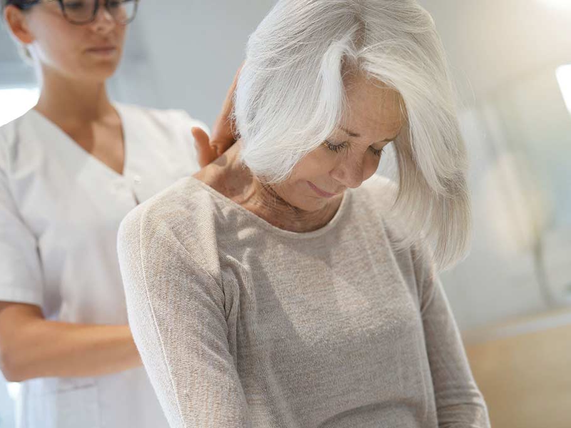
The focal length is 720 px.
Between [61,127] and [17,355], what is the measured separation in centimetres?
47

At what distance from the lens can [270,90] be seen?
0.98 metres

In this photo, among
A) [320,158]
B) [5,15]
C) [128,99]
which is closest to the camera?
[320,158]

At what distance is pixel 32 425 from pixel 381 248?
742 mm

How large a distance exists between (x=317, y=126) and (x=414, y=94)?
0.13 m

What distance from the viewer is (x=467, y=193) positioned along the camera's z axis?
112 cm

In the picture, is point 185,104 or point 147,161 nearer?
point 147,161

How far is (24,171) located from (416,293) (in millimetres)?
766

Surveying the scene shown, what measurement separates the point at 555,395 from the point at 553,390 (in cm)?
1

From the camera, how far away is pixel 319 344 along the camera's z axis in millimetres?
1032

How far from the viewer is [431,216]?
1131 millimetres

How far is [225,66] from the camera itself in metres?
2.12

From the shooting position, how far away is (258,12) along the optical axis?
2042 millimetres

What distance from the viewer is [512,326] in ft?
6.09

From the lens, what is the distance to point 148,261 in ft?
3.08

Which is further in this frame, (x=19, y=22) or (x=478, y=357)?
(x=478, y=357)

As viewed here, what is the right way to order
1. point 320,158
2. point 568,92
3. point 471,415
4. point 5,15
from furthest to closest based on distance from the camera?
point 568,92 → point 5,15 → point 471,415 → point 320,158

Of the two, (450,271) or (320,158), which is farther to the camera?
(450,271)

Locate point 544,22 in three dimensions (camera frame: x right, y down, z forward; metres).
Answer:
(0.64, -0.47, 1.76)

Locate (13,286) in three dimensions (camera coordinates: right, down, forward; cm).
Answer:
(-48, 13, 127)

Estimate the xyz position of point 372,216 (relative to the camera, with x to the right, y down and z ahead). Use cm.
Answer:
(15, 0, 120)

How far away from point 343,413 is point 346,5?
0.58 metres

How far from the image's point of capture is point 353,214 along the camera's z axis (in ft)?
3.91
